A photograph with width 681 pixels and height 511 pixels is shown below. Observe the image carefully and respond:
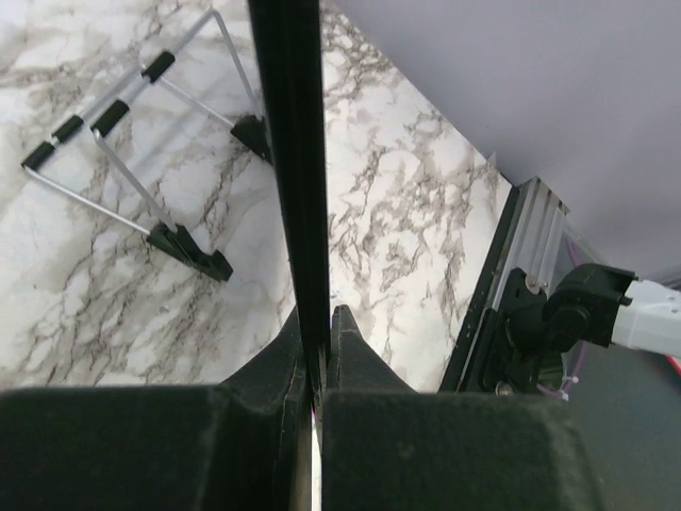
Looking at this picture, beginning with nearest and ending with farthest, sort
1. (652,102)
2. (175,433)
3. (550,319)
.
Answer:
(175,433) < (550,319) < (652,102)

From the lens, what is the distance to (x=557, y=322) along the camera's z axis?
1.481 feet

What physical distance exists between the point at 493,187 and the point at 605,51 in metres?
0.222

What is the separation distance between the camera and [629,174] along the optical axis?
0.631m

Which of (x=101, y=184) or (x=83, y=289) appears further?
(x=101, y=184)

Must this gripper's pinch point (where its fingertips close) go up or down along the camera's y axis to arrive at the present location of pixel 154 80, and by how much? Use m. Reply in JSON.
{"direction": "up", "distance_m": 0.149}

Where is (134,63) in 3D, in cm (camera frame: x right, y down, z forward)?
(-20.4, -19.2, 40.2)

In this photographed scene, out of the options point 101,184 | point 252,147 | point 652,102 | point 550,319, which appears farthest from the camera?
point 652,102

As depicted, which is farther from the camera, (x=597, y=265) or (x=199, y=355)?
(x=597, y=265)

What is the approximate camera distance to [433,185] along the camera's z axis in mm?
573

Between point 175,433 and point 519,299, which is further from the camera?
point 519,299

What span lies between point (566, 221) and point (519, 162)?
0.135 meters

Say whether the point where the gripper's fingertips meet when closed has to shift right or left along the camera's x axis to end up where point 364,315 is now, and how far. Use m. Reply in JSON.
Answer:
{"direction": "right", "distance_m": 0.029}

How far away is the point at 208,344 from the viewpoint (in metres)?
0.348

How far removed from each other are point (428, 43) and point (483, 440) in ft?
2.301

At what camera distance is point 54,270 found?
30.9 cm

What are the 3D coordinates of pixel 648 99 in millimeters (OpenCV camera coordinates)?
(408, -215, 551)

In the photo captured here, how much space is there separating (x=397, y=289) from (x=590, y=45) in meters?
0.415

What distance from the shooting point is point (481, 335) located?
520mm

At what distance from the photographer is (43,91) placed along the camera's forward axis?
34.9cm

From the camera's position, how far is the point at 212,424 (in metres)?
0.037

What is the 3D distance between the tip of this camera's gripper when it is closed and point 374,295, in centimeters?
30.9

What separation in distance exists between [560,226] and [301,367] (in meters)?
0.730

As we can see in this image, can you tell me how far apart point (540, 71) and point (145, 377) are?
62.5 cm

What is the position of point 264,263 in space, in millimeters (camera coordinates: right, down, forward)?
(-76, 3, 401)

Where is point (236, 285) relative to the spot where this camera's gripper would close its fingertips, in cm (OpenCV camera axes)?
(-9.0, 0.4, 22.9)

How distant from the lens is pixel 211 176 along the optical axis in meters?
0.404
